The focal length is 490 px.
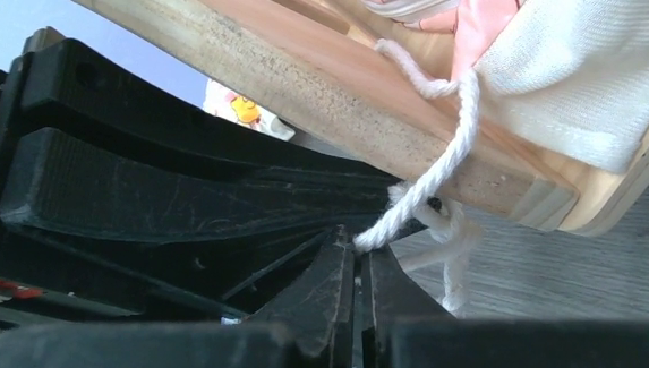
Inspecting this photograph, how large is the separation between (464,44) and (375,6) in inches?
3.93

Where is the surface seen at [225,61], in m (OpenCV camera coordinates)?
(-0.024, -0.030, 0.122)

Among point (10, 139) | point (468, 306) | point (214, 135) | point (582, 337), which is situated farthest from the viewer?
point (468, 306)

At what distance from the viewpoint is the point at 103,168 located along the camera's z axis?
0.122m

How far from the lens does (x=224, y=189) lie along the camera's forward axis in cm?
13.9

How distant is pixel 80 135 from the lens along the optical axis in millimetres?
129

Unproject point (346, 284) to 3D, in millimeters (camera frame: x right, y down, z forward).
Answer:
(5, 22, 106)

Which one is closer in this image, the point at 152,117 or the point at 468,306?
the point at 152,117

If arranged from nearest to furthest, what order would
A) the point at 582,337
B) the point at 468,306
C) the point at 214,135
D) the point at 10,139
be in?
the point at 582,337 → the point at 10,139 → the point at 214,135 → the point at 468,306

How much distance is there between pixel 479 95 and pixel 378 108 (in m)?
0.038

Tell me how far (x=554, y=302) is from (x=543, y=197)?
13.9 cm

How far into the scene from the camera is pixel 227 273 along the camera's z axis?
0.164 metres

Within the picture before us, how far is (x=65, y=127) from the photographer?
12.7 cm

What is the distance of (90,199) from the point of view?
0.381 ft

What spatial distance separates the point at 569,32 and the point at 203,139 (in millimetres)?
103

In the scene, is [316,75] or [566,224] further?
[566,224]

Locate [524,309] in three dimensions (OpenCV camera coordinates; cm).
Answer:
(11.3, 7.1, 26.6)

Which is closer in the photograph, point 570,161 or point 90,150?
point 90,150

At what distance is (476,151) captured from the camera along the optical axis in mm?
129

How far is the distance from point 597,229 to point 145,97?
141mm

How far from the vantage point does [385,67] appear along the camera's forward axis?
0.550ft

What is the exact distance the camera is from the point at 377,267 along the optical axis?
111mm

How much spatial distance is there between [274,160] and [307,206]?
0.017 m
